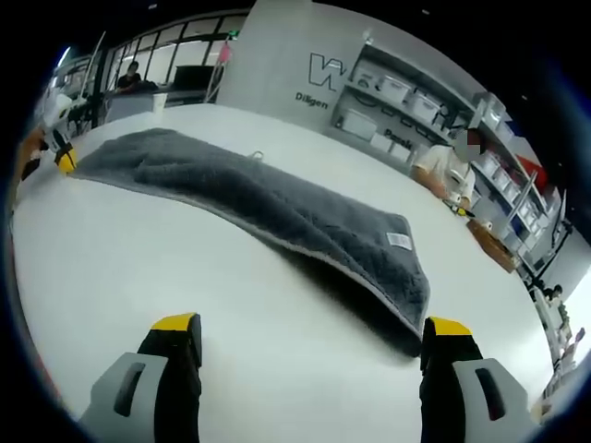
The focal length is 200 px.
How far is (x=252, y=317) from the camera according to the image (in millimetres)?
151

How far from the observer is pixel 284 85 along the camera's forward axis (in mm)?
2111

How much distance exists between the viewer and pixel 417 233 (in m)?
0.413

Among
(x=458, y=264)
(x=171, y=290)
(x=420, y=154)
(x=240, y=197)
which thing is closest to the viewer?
(x=171, y=290)

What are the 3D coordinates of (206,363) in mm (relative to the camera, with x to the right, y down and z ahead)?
(-73, 98, 105)

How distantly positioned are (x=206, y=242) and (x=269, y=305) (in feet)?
0.319

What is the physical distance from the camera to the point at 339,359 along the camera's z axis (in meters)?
0.144

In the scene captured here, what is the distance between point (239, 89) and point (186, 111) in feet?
6.744

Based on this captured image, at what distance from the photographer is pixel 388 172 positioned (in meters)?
0.823

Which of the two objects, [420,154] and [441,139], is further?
[441,139]

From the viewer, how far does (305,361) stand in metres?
0.135

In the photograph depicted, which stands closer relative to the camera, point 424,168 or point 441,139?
point 424,168

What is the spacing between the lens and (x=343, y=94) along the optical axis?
2.090 metres

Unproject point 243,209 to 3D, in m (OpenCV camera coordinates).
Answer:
(-0.079, -0.025, 0.237)

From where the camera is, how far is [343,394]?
0.116 meters

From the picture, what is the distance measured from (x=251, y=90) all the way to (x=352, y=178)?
2.550m

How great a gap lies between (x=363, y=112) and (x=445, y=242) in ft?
7.827

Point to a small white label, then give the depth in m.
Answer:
[399,241], 0.318 m
